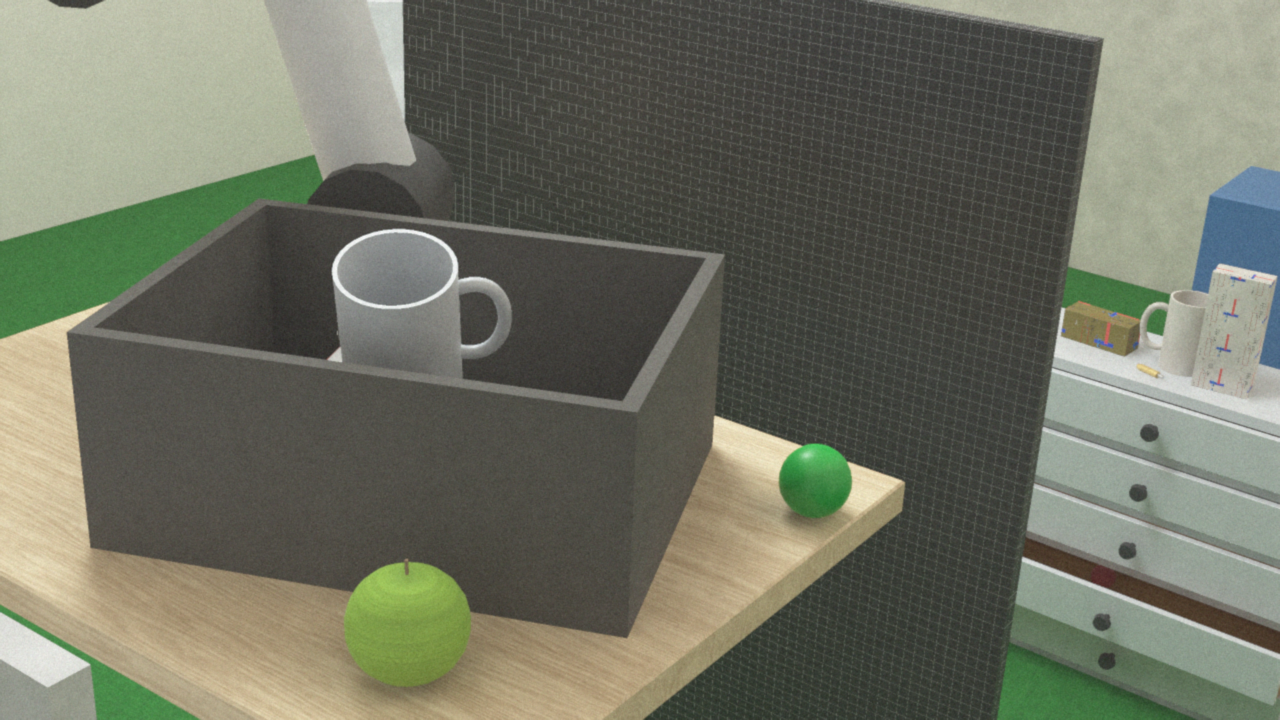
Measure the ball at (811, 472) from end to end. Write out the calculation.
Actual span ≈ 5.5 cm
Opposite edges: (799, 448), (831, 513)
Apparent span = √((831 - 799)² + (513 - 448)²) = 72 px
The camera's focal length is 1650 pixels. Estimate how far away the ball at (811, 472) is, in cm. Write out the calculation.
Depth = focal length · actual span / apparent span = 1650 · 5.5 / 72 = 126.0 cm
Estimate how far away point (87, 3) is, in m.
1.46
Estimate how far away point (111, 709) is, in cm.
251.7
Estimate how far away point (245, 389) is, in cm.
111.0
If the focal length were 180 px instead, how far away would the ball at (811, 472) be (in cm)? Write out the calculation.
Depth = focal length · actual span / apparent span = 180 · 5.5 / 72 = 13.8 cm
